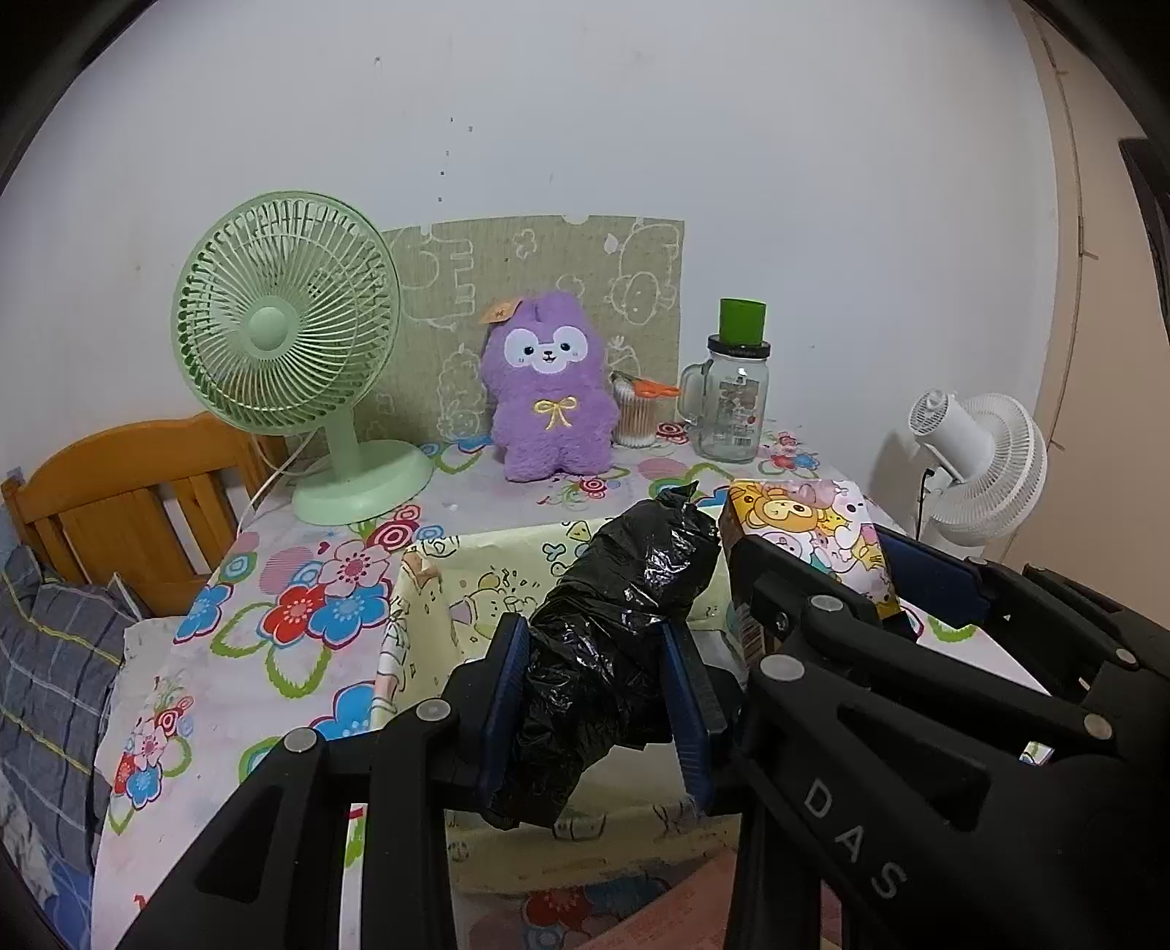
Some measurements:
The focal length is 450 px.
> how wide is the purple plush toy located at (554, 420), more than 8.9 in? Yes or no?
no
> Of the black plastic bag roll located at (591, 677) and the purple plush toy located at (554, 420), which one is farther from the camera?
The purple plush toy is farther.
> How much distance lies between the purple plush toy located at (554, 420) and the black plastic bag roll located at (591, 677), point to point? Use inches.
roughly 14.6 in
